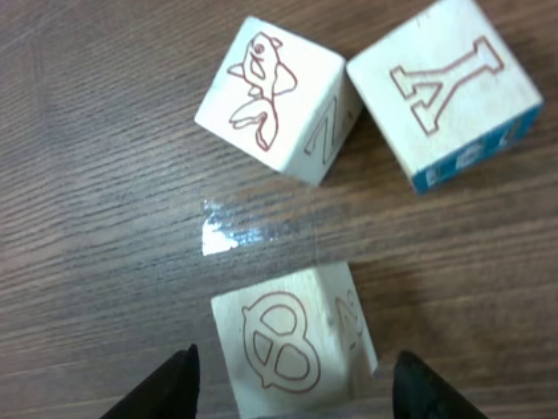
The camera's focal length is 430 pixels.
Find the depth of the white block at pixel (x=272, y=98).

104 mm from the camera.

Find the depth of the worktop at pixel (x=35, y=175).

176 mm from the camera.

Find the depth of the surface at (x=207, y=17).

149 mm from the camera.

